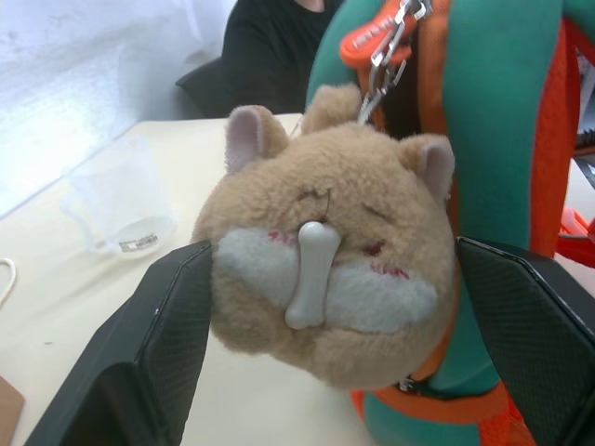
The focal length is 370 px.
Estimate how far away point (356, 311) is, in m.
0.09
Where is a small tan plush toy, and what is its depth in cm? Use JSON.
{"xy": [323, 220], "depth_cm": 8.8}
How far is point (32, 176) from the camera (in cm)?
62.8
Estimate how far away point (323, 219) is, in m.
0.09
